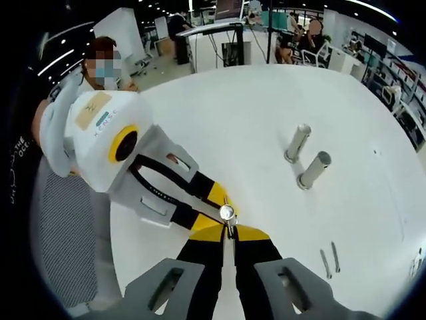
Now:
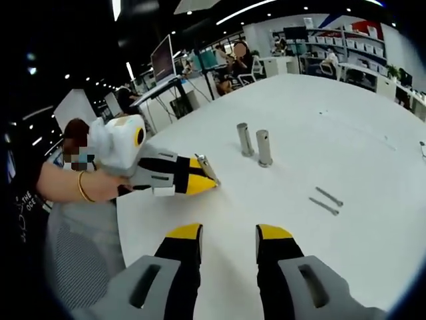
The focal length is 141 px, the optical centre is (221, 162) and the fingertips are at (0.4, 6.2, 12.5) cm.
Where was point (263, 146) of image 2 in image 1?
[316, 170]
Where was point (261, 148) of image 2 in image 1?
[311, 169]
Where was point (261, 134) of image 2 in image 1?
[324, 161]
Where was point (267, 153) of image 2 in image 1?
[313, 176]
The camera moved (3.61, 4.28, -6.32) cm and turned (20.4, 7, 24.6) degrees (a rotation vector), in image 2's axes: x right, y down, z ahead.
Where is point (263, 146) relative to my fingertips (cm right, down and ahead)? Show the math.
Same point in image 1: (316, 170)
Lens distortion: too large to triangulate
Depth by eye ≈ 21.5 cm
Right of the camera ≈ 6.6 cm
Down from the camera ≈ -2.6 cm
From the fingertips = (right, down, depth) - fingertips = (6.6, -2.6, 21.5) - (0.4, 6.2, 12.5) = (6.2, -8.8, 9.0) cm
Between the fingers? no
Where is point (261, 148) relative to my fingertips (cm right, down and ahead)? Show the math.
Same point in image 1: (311, 169)
Lens distortion: too large to triangulate
Depth by eye ≈ 22.1 cm
Right of the camera ≈ 6.4 cm
Down from the camera ≈ -2.3 cm
From the fingertips = (right, down, depth) - fingertips = (6.4, -2.3, 22.1) - (0.4, 6.2, 12.5) = (6.0, -8.5, 9.6) cm
Between the fingers? no
